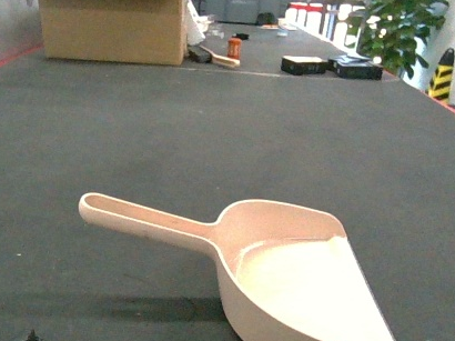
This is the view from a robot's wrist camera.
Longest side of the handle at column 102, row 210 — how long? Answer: 11.8 cm end to end.
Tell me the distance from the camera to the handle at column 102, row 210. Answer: Somewhere near 39.8 cm.
